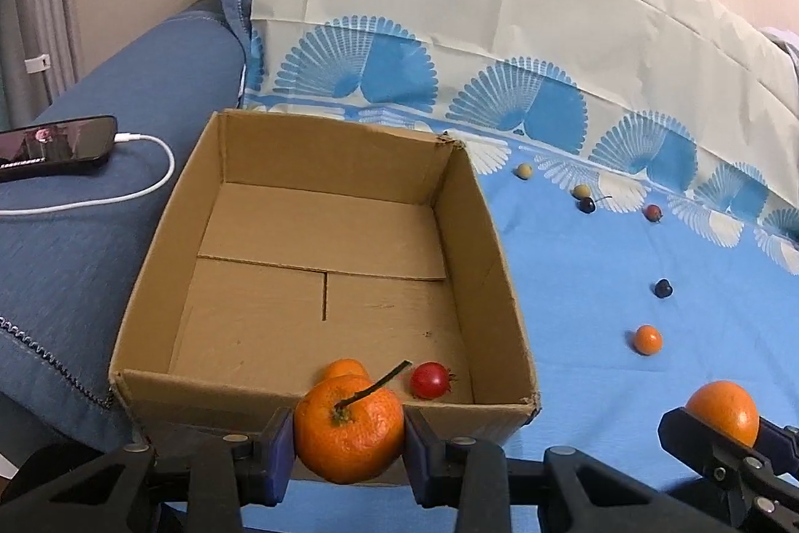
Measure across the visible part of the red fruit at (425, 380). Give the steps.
Real size ~ 3.4 cm
Edge pixels: (410, 380), (450, 380)
Size in the image = 450 - 410 = 40 px
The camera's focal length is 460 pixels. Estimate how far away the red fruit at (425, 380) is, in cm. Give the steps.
Distance from the camera = focal length * real size / size in the image = 460 * 3.4 / 40 = 39.1 cm
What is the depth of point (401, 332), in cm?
43.4
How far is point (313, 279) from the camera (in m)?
0.462
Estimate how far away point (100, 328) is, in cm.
30.9
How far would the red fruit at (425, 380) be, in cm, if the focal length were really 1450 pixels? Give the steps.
Distance from the camera = focal length * real size / size in the image = 1450 * 3.4 / 40 = 123.2 cm
